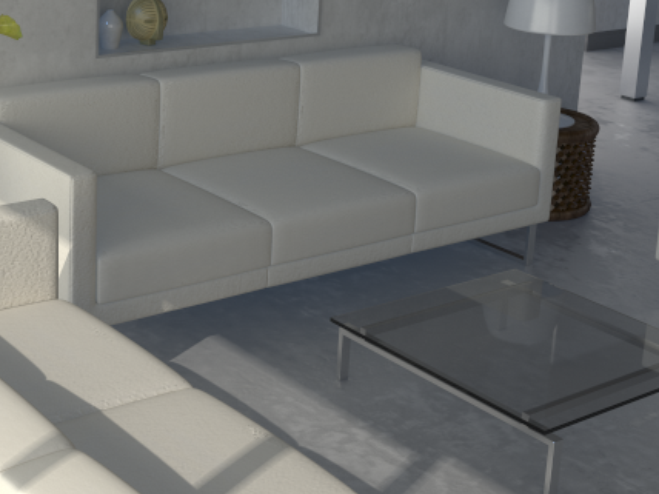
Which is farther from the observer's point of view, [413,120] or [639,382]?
[413,120]

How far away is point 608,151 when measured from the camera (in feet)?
20.5

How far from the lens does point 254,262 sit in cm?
392

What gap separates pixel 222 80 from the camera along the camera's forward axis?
4.41 metres

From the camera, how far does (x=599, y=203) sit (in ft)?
18.0

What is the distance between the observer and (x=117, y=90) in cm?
416

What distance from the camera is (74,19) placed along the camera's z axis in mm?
4259

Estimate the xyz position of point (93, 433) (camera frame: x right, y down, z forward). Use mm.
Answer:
(-453, 355, 2641)

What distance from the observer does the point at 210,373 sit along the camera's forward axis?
3804mm

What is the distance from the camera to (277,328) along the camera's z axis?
13.5 feet

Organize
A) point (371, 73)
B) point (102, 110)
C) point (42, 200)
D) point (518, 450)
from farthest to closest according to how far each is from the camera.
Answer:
1. point (371, 73)
2. point (102, 110)
3. point (518, 450)
4. point (42, 200)

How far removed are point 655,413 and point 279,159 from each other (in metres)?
1.46

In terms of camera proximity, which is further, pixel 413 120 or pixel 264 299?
pixel 413 120

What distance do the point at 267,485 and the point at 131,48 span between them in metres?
2.36

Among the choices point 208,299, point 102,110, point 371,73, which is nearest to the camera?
point 208,299

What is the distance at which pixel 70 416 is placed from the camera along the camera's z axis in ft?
8.95

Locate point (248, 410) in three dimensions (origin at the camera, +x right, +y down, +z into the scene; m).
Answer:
(-0.21, 0.42, 3.61)

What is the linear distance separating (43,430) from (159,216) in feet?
6.02

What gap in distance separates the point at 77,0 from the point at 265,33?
0.87 meters

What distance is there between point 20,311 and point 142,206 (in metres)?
0.81

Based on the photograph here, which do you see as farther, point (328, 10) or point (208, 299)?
point (328, 10)

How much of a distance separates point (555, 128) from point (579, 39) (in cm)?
137

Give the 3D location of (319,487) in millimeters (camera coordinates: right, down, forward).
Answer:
(-19, 432, 2518)
